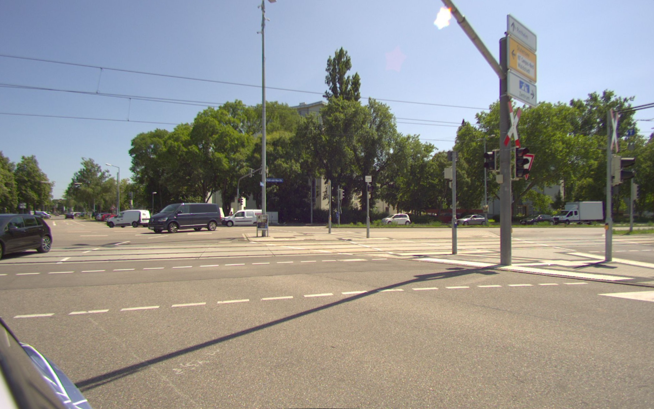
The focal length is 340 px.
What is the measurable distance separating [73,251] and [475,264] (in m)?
15.1

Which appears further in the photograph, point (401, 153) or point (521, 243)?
point (401, 153)

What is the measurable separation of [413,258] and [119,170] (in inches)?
2079

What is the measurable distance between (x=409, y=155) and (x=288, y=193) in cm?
1619

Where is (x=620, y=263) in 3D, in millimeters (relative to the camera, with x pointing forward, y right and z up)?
(9787, 8598, -1689)

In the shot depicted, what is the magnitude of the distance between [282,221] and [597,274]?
37115mm

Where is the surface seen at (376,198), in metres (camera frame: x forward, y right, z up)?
(46.50, 7.44, 0.70)

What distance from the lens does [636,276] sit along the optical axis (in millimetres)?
7707

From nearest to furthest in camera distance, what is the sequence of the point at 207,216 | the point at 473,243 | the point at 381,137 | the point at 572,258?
the point at 572,258, the point at 473,243, the point at 207,216, the point at 381,137

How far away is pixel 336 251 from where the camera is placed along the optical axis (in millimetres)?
13454

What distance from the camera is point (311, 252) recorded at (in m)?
13.0

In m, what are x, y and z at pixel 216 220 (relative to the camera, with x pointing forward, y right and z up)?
(24.43, -7.56, -1.18)

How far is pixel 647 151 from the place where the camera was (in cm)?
6000

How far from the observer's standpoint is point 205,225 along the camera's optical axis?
77.5ft

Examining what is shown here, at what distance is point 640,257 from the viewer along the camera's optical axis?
1118cm

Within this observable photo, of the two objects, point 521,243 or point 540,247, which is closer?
point 540,247

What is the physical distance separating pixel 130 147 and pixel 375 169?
195ft

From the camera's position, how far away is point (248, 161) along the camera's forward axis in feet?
139

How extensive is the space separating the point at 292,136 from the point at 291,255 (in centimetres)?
3328

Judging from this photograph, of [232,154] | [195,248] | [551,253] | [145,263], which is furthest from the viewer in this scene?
[232,154]

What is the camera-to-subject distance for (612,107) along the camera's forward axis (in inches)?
397

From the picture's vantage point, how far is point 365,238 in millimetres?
20003

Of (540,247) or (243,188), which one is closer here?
(540,247)
